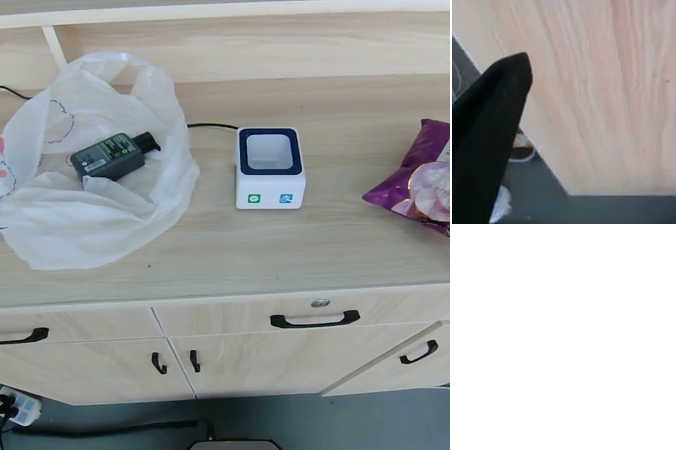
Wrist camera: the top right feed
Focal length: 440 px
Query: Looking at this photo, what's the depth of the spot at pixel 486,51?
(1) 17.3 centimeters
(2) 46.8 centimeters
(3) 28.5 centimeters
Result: 2
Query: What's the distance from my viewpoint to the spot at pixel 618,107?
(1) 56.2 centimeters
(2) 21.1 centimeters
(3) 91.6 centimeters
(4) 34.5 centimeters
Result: 1
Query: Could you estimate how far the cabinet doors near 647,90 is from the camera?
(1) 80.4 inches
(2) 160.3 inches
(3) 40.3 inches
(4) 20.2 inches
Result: 4
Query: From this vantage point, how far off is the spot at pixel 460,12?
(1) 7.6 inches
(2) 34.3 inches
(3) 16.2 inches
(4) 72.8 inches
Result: 3
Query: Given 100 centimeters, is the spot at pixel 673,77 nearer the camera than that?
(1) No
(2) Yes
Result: 2
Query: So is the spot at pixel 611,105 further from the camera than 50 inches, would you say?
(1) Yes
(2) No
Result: 2
